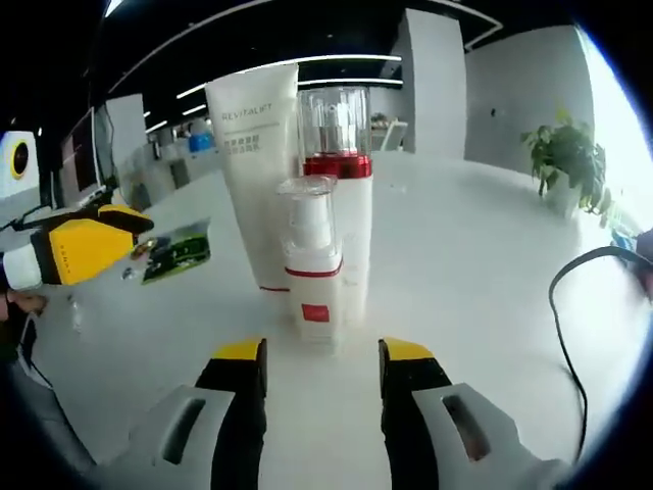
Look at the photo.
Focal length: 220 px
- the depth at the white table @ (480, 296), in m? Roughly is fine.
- 0.18 meters from the camera.
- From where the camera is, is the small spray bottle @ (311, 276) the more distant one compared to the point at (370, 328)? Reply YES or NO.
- NO
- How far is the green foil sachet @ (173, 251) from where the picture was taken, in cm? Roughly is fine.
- 28 centimeters, roughly.
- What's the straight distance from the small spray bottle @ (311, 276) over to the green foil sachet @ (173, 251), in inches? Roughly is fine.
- Roughly 11 inches.
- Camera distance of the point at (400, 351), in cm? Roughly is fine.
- I'd say 9 centimeters.
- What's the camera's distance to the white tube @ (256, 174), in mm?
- The depth is 119 millimeters.
